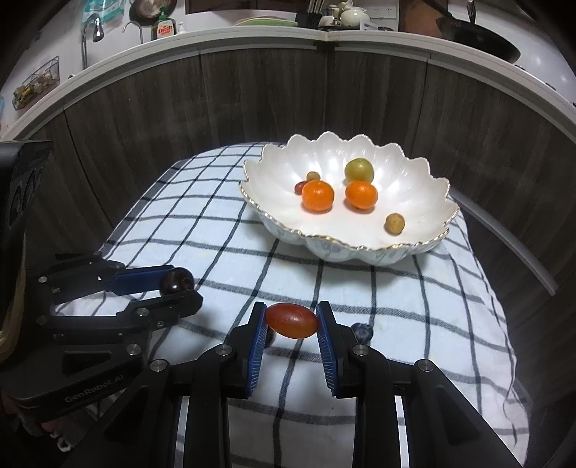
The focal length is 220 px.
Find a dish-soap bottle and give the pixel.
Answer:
(166, 28)

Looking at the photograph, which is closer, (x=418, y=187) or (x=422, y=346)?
(x=422, y=346)

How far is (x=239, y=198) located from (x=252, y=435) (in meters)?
0.313

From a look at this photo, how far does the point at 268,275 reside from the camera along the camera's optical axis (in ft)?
0.773

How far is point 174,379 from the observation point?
2.42 inches

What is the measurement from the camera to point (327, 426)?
129 millimetres

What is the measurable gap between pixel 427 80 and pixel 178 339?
2.320 feet

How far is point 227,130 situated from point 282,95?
21.8 centimetres

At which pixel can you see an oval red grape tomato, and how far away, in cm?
(291,320), 10.8 cm

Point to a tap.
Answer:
(97, 31)

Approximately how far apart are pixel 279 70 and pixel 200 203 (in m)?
0.536

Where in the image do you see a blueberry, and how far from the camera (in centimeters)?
[361,331], 17.5 centimeters

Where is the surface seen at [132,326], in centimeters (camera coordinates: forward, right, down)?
(8.0, -7.6, 3.7)

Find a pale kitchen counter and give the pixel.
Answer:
(251, 41)

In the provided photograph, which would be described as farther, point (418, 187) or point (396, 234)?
point (418, 187)

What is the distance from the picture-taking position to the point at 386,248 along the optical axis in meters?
0.171

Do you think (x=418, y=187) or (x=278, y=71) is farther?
(x=278, y=71)

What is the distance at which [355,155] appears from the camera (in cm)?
35.7

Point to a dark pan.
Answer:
[478, 37]

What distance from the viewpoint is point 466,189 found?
0.431m

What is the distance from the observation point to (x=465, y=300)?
0.193m

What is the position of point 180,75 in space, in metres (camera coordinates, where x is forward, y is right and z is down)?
(0.391, -0.293, -0.451)

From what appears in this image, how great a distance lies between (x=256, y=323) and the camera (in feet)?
0.317
